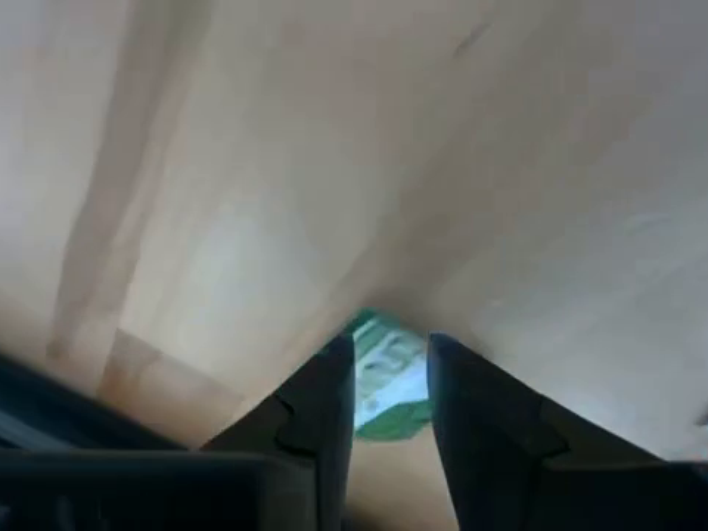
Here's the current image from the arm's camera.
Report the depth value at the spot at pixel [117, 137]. Approximately 10.2 centimeters.
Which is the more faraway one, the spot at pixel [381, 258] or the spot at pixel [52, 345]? The spot at pixel [52, 345].
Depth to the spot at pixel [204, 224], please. Approximately 11.1 centimeters.
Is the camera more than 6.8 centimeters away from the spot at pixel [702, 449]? Yes.
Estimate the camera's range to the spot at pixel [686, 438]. Approximately 11.7 centimeters.
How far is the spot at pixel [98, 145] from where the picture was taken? Approximately 10.4 centimeters.
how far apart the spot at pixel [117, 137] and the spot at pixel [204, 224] Approximately 2.6 centimeters.
